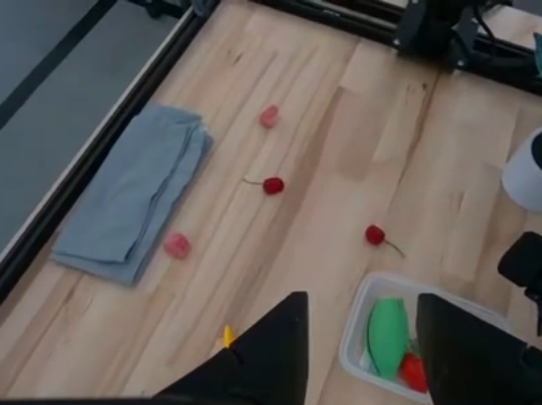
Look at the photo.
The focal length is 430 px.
(1) I'm curious how long the grey cloth at (134, 190) is. Report lengths in meters.
Solution: 0.249 metres
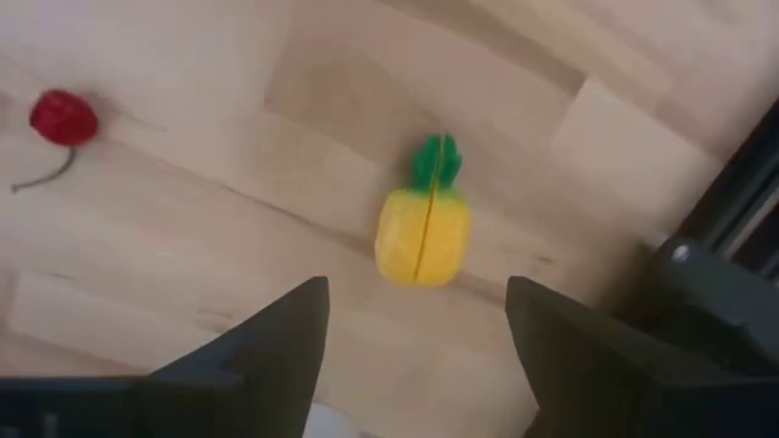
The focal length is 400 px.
(2) I'm curious how long the small yellow pineapple toy is. Report lengths in meters.
Solution: 0.079 metres
